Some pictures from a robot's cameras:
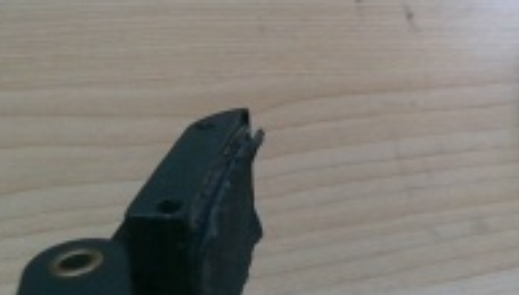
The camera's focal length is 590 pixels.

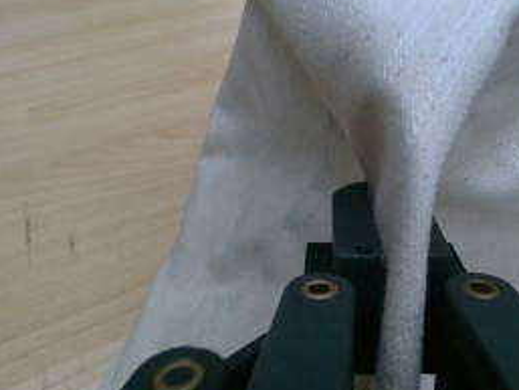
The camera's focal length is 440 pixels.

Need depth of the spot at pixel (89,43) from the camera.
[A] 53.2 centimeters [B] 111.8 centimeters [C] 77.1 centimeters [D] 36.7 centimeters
D
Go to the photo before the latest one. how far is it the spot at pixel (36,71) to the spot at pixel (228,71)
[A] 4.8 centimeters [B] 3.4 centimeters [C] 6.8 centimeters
C
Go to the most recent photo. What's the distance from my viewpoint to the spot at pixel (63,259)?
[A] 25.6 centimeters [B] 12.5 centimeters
A
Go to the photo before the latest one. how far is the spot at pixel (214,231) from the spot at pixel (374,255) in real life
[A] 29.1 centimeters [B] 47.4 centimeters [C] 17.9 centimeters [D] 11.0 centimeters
D
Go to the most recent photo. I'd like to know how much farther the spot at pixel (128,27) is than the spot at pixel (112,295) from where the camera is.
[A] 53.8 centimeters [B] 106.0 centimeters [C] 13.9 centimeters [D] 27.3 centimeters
C
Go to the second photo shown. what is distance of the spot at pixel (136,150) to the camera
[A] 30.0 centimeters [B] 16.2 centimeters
A
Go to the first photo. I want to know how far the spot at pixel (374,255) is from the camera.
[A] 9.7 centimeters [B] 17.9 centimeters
B
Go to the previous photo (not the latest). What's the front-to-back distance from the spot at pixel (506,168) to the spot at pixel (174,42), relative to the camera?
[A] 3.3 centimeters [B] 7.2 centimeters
A
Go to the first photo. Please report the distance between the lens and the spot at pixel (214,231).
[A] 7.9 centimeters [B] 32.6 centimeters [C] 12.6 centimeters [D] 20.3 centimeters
A
